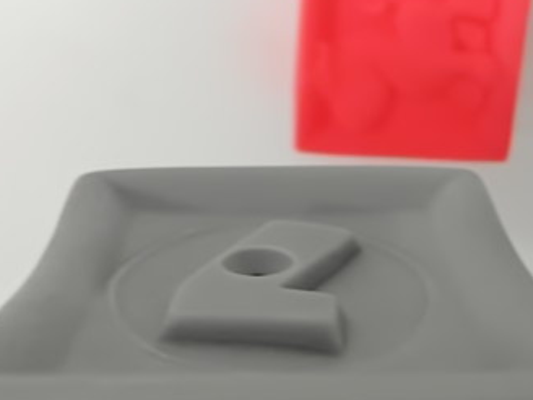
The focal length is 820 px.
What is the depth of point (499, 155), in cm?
20.6
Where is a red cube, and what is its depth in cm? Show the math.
Location: (415, 15)
Opposite edges: (299, 36), (522, 48)
Size in pixels = √((522 - 299)² + (48 - 36)²) = 223 px
Physical size ≈ 5.4 cm
Distance from the camera = focal length · physical size / size in pixels = 820 · 5.4 / 223 = 19.9 cm
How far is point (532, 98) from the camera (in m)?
0.253
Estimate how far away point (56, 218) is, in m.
0.266
